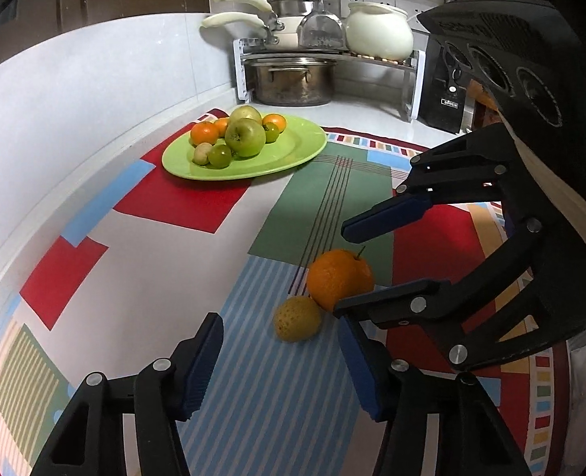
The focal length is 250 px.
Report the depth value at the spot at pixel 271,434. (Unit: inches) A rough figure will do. 4 in
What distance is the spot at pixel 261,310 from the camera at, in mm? 152 mm
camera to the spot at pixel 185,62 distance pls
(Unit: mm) 335 mm
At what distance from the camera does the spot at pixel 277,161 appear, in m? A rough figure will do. 0.28 m
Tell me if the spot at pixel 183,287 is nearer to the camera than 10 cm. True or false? false
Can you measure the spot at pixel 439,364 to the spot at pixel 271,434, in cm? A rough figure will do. 11 cm
